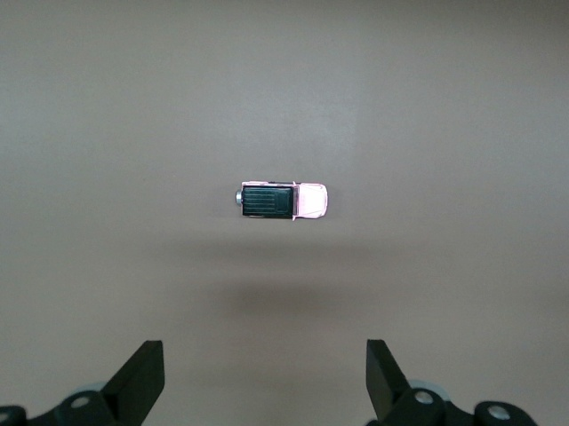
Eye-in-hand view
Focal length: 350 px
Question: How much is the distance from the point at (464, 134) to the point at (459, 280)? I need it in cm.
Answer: around 22.5 cm

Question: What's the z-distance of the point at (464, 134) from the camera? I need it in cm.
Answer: around 51.4 cm

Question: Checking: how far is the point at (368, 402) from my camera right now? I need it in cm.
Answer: around 56.4 cm

